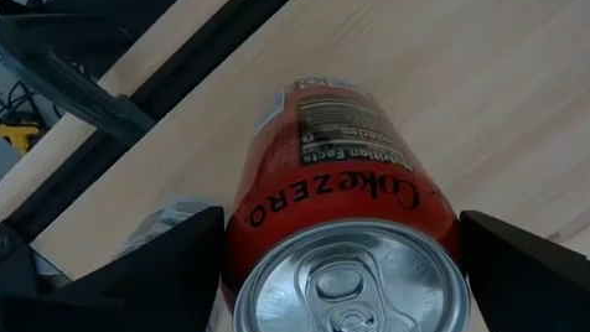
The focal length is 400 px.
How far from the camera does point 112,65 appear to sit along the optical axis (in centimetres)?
24.9

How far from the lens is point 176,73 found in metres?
0.228

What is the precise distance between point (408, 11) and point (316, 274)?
0.476ft

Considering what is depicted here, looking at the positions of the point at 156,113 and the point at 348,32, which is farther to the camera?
the point at 156,113

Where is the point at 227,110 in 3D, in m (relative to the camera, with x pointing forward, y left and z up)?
(0.207, 0.034, 0.028)

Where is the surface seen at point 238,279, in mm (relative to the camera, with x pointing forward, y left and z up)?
(91, 13, -26)

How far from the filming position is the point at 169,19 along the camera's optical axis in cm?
22.8

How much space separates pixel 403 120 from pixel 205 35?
116mm

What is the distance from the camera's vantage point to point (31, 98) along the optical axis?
112.4 centimetres

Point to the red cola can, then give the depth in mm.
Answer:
(343, 193), 91 mm

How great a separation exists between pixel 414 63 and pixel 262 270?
0.477 ft

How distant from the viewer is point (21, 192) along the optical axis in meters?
0.264

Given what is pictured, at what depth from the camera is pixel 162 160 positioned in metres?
0.219

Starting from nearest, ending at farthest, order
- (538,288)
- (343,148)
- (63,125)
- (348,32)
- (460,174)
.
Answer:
(538,288) < (343,148) < (348,32) < (460,174) < (63,125)

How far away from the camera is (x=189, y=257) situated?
7.8 centimetres

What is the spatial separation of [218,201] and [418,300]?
15.1cm

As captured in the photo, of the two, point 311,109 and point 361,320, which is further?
point 311,109

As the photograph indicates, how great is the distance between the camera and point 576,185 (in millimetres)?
214
